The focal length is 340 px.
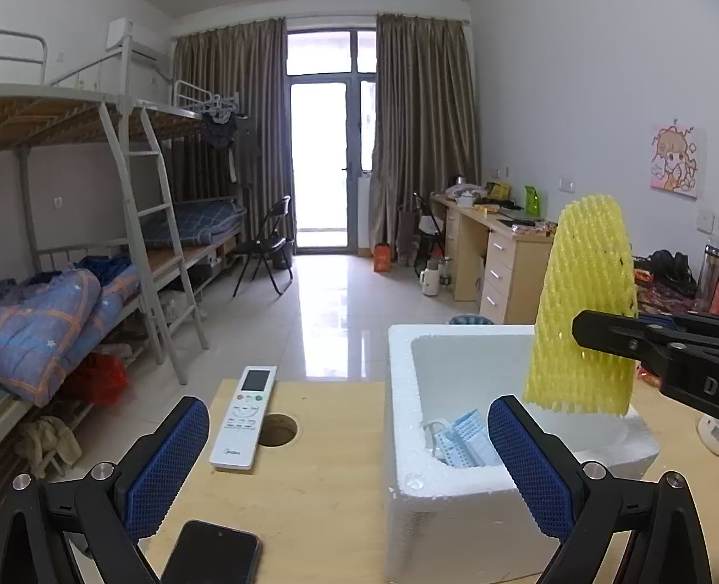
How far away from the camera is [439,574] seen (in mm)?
176

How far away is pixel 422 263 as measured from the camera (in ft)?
10.202

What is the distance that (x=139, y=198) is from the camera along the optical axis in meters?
2.761

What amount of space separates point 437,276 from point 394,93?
1.998 meters

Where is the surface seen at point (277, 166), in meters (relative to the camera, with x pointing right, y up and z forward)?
(-0.858, 1.335, 3.347)

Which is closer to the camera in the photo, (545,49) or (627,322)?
(627,322)

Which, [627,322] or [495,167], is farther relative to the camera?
[495,167]

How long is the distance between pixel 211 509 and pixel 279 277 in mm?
2915

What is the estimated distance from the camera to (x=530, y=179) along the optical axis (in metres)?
2.291

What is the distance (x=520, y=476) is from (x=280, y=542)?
0.262m

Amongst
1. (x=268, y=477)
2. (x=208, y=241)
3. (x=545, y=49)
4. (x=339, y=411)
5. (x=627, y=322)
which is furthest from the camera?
(x=208, y=241)

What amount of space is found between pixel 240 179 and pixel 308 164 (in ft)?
2.691

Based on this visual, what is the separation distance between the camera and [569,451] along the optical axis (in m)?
0.071

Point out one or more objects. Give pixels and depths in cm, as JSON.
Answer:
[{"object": "wooden bench", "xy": [322, 473], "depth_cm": 32.4}, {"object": "white foam box", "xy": [461, 516], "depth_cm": 14.0}]

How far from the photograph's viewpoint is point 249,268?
326.6 centimetres

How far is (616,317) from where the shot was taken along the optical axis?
12.6 centimetres

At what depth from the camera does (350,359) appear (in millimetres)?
1862

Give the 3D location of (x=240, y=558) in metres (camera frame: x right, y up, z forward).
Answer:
(-0.099, -0.226, 0.207)
